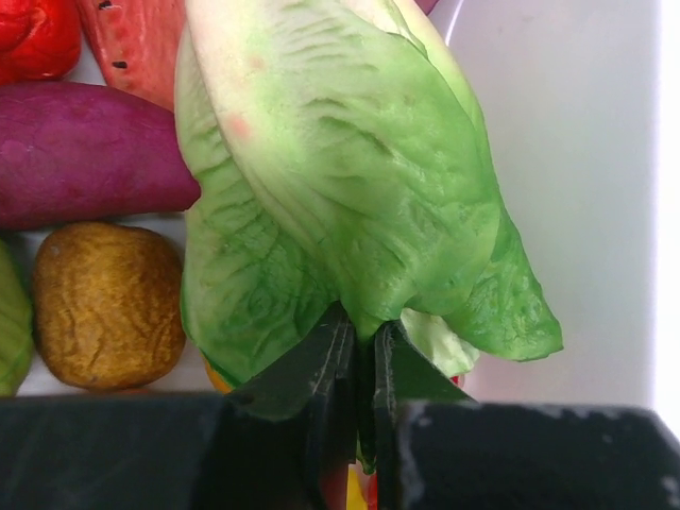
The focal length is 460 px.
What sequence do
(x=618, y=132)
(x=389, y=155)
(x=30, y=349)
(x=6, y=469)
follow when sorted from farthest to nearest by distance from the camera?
(x=30, y=349) > (x=618, y=132) > (x=389, y=155) > (x=6, y=469)

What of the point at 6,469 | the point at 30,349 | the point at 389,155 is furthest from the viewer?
the point at 30,349

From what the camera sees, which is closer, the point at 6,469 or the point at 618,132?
the point at 6,469

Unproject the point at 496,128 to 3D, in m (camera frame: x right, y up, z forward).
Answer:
(0.068, 0.055, 0.194)

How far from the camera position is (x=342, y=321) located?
4.74 inches

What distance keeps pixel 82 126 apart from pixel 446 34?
16.3 centimetres

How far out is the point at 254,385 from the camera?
0.273 feet

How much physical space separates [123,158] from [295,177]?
0.077m

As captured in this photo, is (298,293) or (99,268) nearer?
(298,293)

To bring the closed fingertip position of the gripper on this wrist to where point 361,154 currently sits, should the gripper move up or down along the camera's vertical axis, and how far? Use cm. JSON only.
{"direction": "up", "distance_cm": 4.4}

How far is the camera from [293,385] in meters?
0.082

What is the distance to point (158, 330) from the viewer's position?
0.178 metres

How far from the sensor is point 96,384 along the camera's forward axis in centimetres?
17.3

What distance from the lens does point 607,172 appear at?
142 millimetres

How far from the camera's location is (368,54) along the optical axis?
0.119 m

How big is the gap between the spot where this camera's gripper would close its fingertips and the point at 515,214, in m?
0.080

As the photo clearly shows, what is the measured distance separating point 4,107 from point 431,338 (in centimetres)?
15.3

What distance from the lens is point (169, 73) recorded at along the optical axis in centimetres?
18.6

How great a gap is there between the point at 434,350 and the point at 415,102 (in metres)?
0.073

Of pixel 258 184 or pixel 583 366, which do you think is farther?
pixel 583 366

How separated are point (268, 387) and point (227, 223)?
6.5 cm

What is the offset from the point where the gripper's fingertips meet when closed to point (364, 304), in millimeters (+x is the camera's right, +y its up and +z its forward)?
(-3, 6, -32)

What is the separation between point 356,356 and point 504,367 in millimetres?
109

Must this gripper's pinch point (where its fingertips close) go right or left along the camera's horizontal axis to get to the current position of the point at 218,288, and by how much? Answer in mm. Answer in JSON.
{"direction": "left", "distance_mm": 45}

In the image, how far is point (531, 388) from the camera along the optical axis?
17.5cm

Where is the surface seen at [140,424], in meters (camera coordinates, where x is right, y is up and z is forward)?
(-0.014, -0.012, 0.034)

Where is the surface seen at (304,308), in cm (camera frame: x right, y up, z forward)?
(-1.0, -1.6, 13.5)
